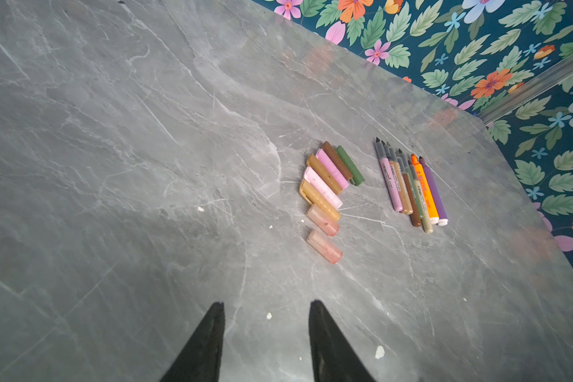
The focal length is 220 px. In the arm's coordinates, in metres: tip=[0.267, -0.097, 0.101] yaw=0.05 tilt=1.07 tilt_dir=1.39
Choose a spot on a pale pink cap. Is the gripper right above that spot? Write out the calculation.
Pale pink cap: at (319, 242)
Spot straight below the gripper: (218, 325)
Error right in the image ≈ 0.092 m
Error up in the image ≈ 0.069 m
Image right, in the arm's axes = (cos(yaw), sin(yaw)) = (cos(0.05), sin(0.05)) = (0.999, 0.050)
Image up, in the arm's axes = (-sin(yaw), cos(yaw)) = (-0.050, 0.999)
Move = error right · image right + error up · image up = 0.092 · (0.999, 0.050) + 0.069 · (-0.050, 0.999) = (0.088, 0.074) m
New position = tip + move = (0.267, -0.097) + (0.088, 0.074) = (0.355, -0.023) m
Distance to move = √(0.088² + 0.074²) = 0.115 m
Lined up (within 0.02 m)? 0.115 ≥ 0.02, so no
